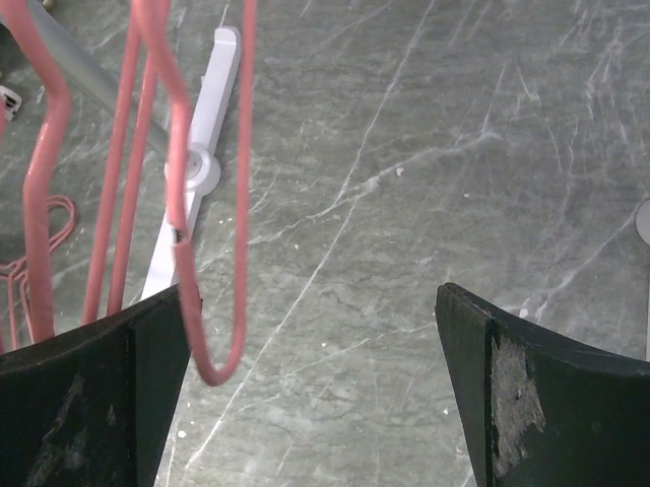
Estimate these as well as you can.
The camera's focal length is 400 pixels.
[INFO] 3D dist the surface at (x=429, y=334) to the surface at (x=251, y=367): 7.3 in
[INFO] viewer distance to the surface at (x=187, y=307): 5.4 in
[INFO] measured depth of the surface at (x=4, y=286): 18.5 in
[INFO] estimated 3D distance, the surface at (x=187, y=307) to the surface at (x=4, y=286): 18.8 in
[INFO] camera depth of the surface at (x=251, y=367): 16.3 in
